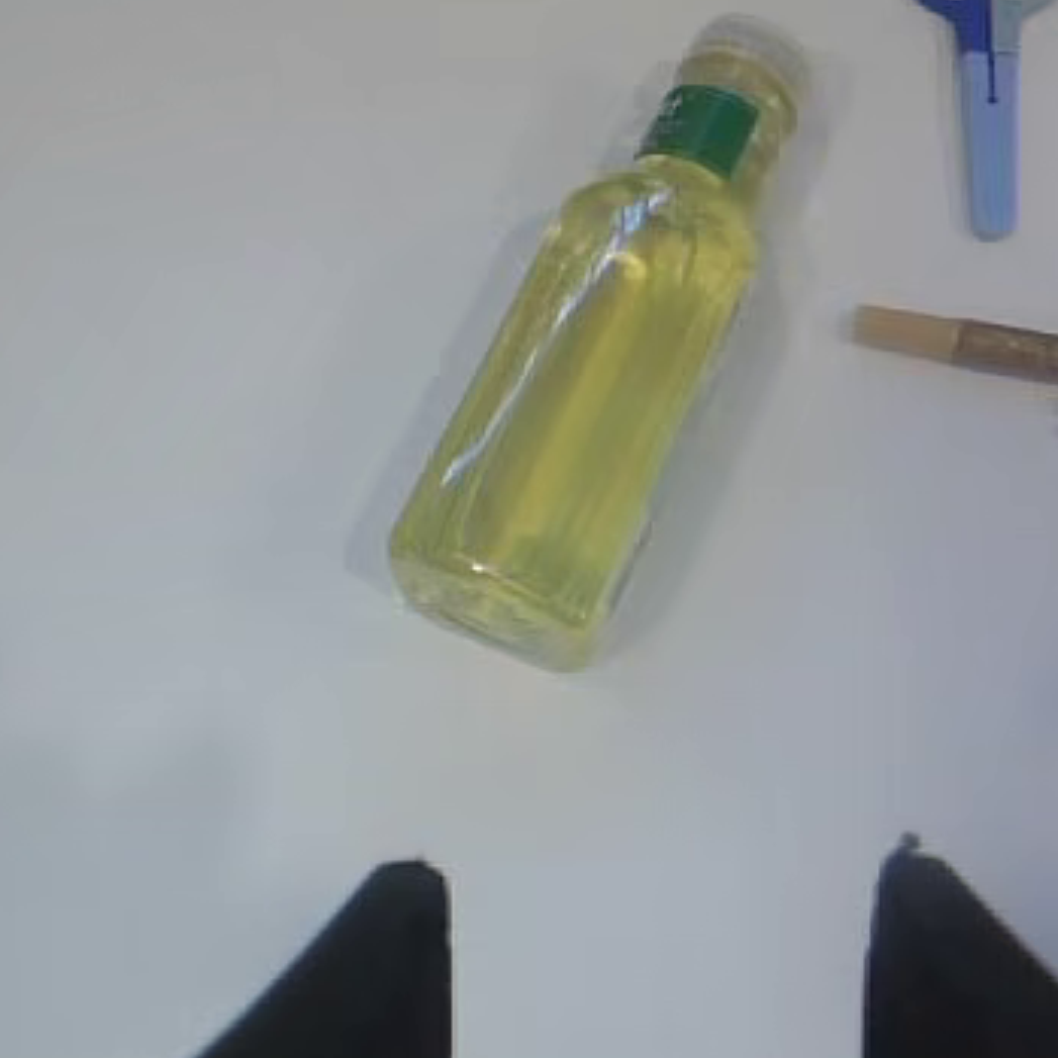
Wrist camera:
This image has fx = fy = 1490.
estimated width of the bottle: 6cm
